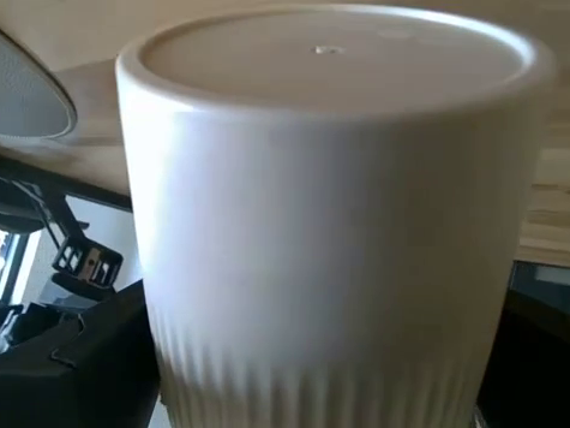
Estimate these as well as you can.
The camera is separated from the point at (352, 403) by 6.2 centimetres.
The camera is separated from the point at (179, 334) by 6.4 centimetres.
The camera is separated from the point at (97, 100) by 17.6 centimetres.
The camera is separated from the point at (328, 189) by 4.6 centimetres.
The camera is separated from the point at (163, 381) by 7.6 centimetres.
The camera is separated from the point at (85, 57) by 13.1 centimetres.
